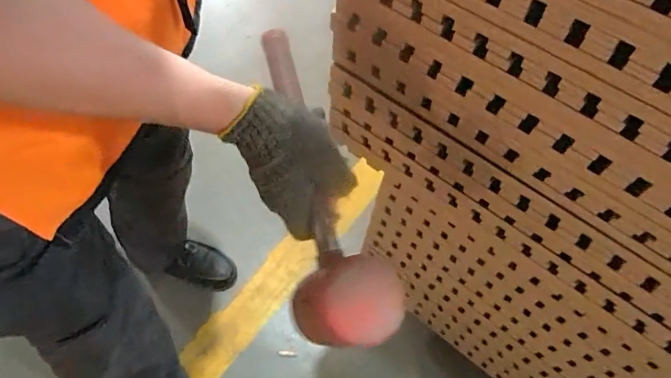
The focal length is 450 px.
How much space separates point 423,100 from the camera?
0.433 metres

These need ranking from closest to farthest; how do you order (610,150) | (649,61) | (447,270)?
(649,61) → (610,150) → (447,270)

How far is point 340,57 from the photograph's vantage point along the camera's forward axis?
469 millimetres

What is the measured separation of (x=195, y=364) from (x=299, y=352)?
21.6 cm

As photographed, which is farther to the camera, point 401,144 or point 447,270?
point 447,270

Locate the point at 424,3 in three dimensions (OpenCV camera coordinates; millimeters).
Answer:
(73, -152, 366)

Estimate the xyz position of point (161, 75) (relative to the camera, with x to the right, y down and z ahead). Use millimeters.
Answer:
(-125, -81, 319)

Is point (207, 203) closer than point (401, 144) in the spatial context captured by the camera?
No

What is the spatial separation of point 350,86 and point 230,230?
64.9 centimetres

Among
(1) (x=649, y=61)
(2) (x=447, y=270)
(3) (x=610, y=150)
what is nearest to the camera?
(1) (x=649, y=61)

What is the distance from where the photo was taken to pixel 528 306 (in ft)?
2.046

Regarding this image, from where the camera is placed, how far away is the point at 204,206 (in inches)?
40.77

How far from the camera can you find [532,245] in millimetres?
464

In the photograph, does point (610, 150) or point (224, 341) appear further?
point (224, 341)

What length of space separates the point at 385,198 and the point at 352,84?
0.251 metres

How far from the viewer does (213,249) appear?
3.347ft

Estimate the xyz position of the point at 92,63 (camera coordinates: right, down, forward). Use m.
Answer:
(-0.165, -0.085, 0.303)

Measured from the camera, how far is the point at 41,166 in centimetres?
44.1

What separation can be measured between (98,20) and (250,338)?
792 millimetres

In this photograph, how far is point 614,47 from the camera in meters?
0.293

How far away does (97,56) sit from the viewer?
30.4 centimetres

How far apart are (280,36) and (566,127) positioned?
0.826 ft

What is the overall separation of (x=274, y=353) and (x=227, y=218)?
323 millimetres
